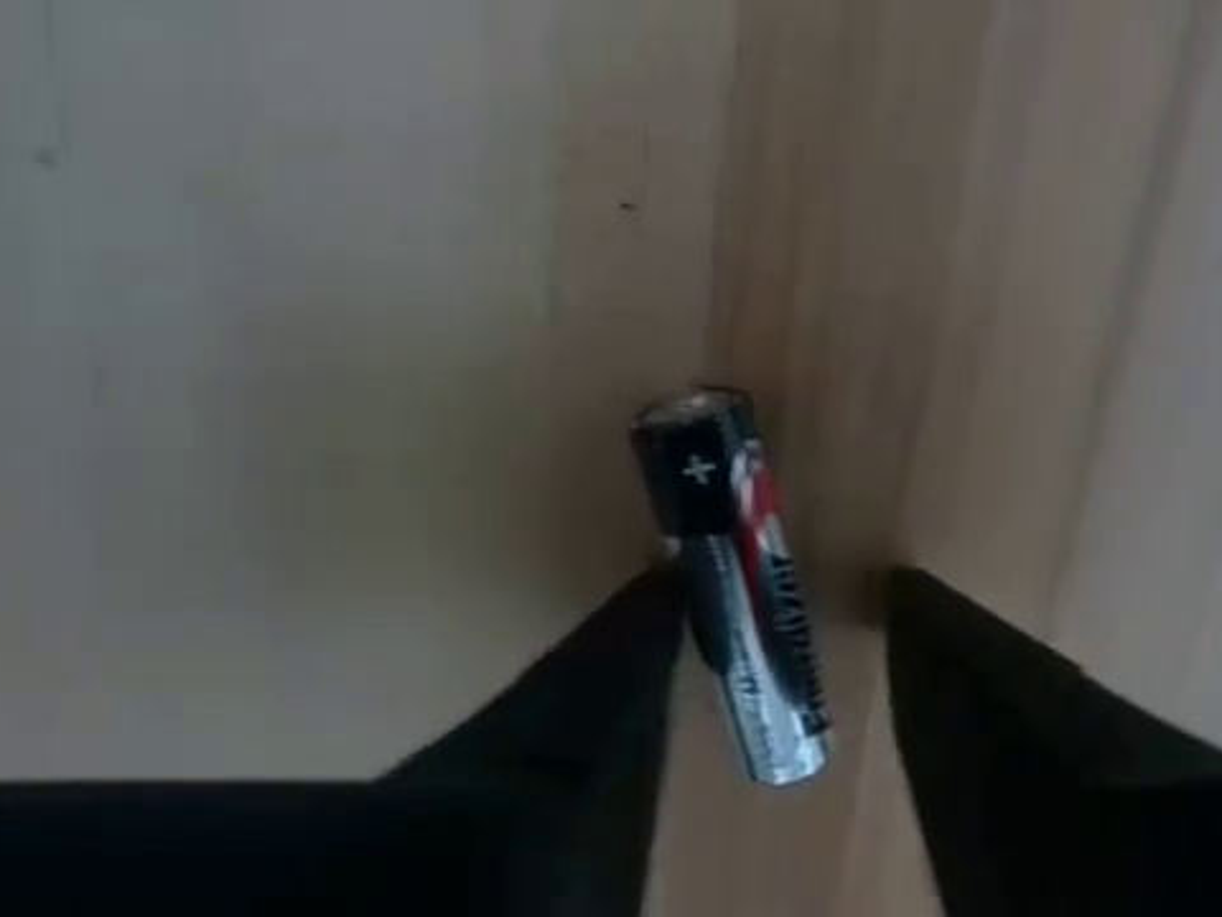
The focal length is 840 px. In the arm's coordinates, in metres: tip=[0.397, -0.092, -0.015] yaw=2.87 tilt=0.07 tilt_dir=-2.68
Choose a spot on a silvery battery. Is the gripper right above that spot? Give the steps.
Silvery battery: pixel (698, 444)
Where the gripper would land: (757, 605)
Gap right in the image ≈ -0.009 m
Gap up in the image ≈ 0.026 m
Image right, in the arm's axes = (cos(yaw), sin(yaw)) = (cos(2.87), sin(2.87)) = (-0.963, 0.268)
Image up, in the arm's axes = (-sin(yaw), cos(yaw)) = (-0.268, -0.963)
Move = gap right * image right + gap up * image up = -0.009 * (-0.963, 0.268) + 0.026 * (-0.268, -0.963) = (0.002, -0.027) m
New position = tip + move = (0.397, -0.092) + (0.002, -0.027) = (0.399, -0.119) m
Length of the move = sqrt(0.002^2 + (-0.027)^2) = 0.027 m
Lined up (within 0.02 m)? 0.027 >= 0.02, so no
